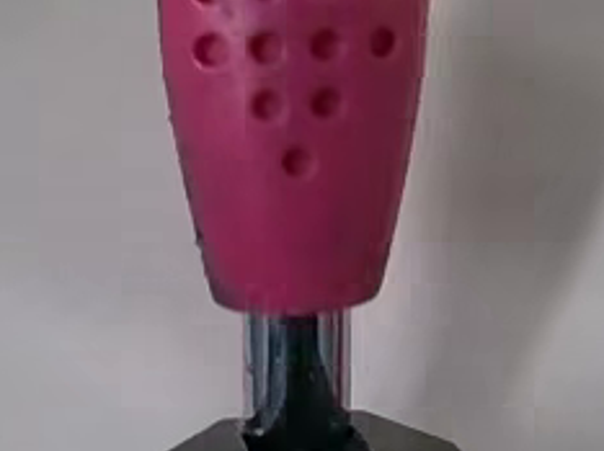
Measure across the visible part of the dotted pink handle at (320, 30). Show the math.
True size ≈ 2.0 cm
Endpoints: (163, 30), (424, 30)
Size in pixels = 424 - 163 = 261 px
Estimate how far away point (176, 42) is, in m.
0.076
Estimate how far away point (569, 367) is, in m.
0.109
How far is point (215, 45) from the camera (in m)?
0.077
